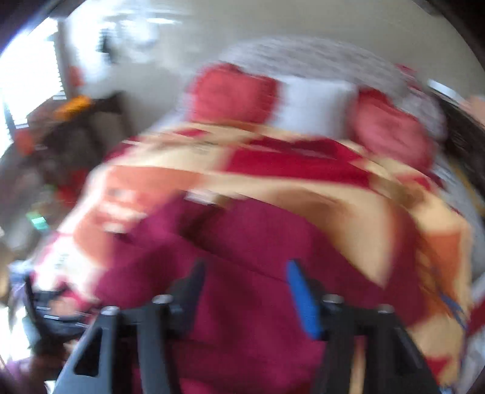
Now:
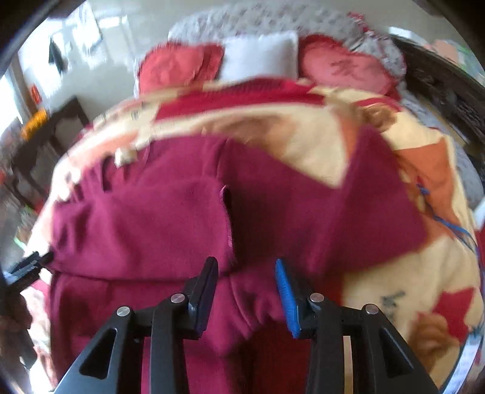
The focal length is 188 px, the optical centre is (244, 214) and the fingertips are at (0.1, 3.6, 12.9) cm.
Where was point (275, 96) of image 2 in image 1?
[337, 174]
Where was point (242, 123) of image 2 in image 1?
[306, 200]
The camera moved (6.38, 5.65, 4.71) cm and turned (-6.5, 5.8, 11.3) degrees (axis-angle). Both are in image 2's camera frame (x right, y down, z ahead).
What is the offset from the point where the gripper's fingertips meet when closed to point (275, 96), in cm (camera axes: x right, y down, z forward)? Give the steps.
Same point in image 1: (337, 174)
Lens distortion: too large to triangulate
Depth ≈ 25.8 cm
Right of the camera ≈ 5.0 cm
Down from the camera ≈ -19.1 cm
From the fingertips = (right, down, depth) − fingertips = (5.0, -19.1, 25.8) − (0.1, 3.6, 12.9) = (4.9, -22.7, 12.9) cm
If I closed now, would that point be between the fingertips? no
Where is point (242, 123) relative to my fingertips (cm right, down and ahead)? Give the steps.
Same point in image 1: (306, 200)
Lens distortion: too large to triangulate
Depth ≈ 21.7 cm
Right of the camera ≈ -0.2 cm
Down from the camera ≈ -11.4 cm
From the fingertips = (right, down, depth) − fingertips = (-0.2, -11.4, 21.7) − (0.1, 3.6, 12.9) = (-0.3, -15.0, 8.8) cm
If I closed now, would that point be between the fingertips? no
